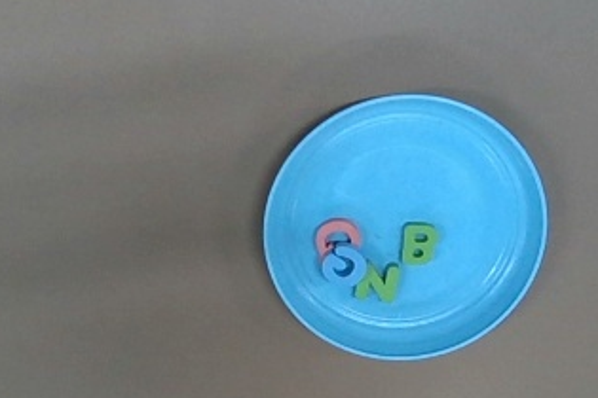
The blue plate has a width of 19.6 centimeters.
